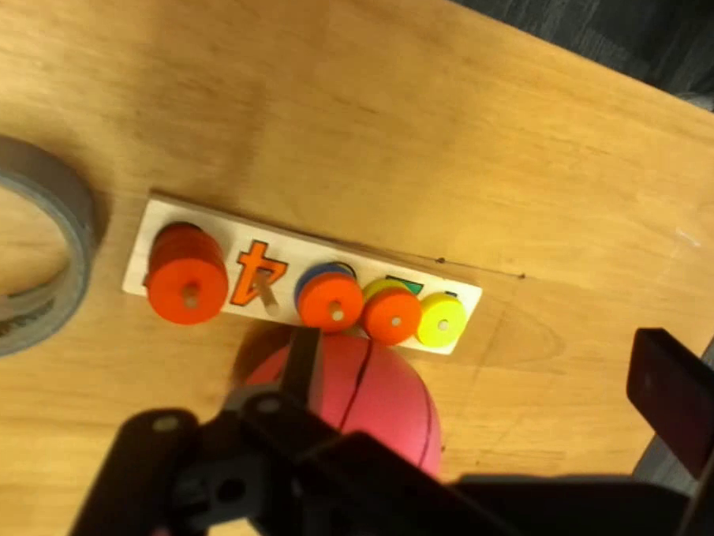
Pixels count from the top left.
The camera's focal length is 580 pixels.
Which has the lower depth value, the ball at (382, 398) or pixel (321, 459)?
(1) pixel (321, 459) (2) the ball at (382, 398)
1
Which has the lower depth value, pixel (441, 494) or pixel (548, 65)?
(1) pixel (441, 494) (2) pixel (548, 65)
1
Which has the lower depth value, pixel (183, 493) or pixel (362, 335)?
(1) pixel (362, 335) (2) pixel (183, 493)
2
